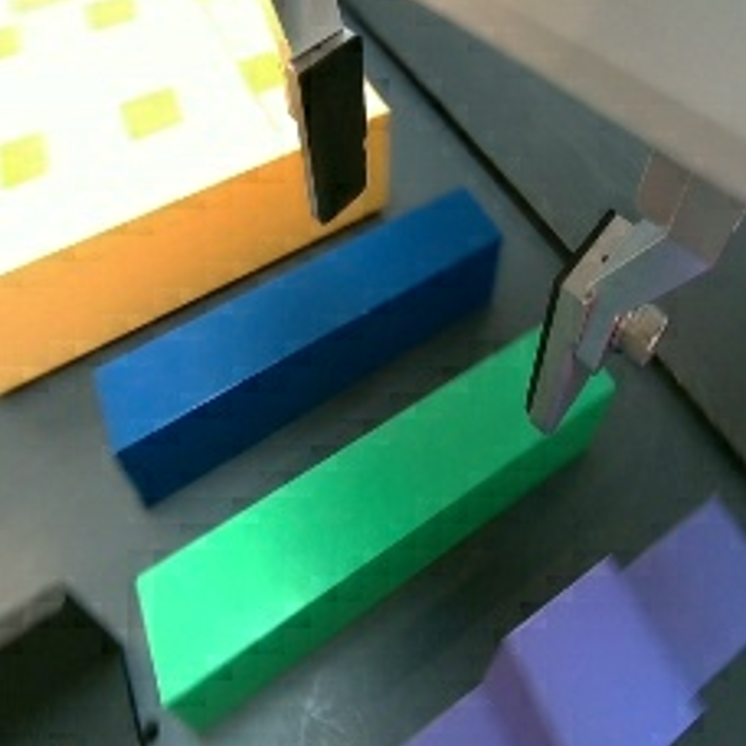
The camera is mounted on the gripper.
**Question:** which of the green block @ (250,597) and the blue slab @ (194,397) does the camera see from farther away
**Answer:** blue slab

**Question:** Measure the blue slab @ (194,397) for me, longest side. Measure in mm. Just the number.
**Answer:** 196

